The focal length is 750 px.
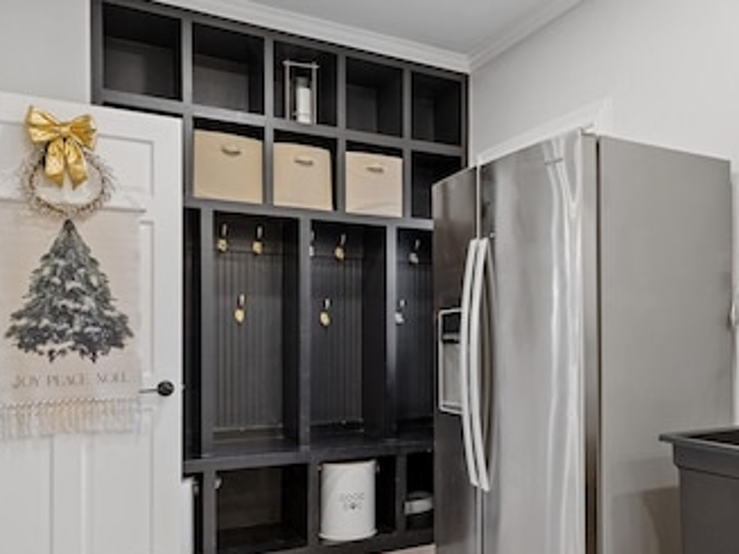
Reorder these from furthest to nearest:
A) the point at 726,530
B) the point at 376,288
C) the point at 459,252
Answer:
the point at 376,288, the point at 459,252, the point at 726,530

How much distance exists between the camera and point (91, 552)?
3.07 metres

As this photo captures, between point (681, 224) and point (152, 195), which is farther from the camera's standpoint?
point (152, 195)

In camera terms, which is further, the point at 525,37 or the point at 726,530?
the point at 525,37

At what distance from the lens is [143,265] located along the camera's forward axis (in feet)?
10.6

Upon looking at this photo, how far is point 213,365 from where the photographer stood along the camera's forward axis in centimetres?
381

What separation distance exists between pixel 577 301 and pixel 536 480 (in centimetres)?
60

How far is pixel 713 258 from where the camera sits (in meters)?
2.43

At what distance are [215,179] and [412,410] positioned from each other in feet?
5.47

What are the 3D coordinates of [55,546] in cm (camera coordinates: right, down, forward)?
(-120, 105, 302)

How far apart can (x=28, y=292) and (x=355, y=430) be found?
1.81 metres

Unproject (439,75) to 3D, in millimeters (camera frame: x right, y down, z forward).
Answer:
(418, -1134, 4339)

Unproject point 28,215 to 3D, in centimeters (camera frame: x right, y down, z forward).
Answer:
(-128, -22, 309)

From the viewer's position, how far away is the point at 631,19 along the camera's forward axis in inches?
121

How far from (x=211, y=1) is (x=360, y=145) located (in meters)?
1.01

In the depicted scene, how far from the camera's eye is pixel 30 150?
3116 millimetres

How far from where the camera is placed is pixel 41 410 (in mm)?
3031

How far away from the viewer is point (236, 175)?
3751mm

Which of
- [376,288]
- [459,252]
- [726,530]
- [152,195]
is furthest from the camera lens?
[376,288]

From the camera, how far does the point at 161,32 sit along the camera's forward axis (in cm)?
393

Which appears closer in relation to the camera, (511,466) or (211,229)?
(511,466)

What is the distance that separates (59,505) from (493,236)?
1.99 m

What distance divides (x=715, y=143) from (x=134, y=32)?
9.21ft
